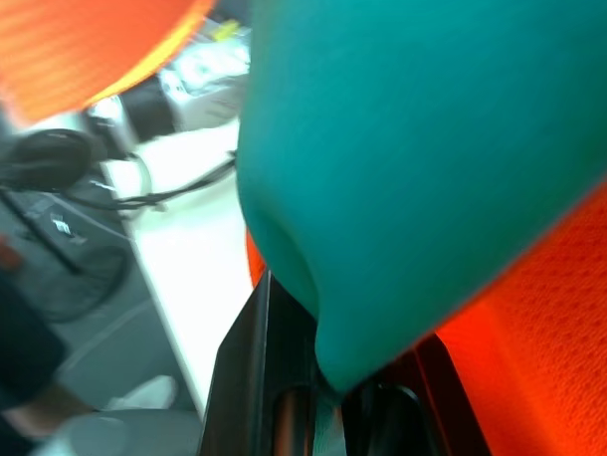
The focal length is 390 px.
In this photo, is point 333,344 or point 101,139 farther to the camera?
point 101,139

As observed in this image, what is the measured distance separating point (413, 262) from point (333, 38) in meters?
0.037

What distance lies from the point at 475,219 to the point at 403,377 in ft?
0.084

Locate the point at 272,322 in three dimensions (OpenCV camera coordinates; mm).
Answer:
(-5, 15, 61)

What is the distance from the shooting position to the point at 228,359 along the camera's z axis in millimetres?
60

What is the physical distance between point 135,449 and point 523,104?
439 mm

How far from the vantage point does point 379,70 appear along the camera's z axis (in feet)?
0.187

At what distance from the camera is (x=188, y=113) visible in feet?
1.006

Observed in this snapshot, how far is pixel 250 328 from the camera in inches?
2.46

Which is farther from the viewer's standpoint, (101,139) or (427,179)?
(101,139)

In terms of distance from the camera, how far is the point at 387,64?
0.056 m

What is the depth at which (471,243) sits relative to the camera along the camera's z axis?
0.187 feet

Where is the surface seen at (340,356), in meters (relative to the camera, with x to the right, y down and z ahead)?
(0.006, 0.020, 0.060)

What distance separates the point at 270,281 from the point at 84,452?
0.390 m

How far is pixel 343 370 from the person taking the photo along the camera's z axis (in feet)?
0.200

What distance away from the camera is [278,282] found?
2.65 inches

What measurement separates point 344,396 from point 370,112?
0.046m

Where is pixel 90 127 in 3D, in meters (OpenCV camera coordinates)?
(-0.157, -0.074, 0.283)

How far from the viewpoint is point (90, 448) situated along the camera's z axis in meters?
0.350

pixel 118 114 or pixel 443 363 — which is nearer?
pixel 443 363
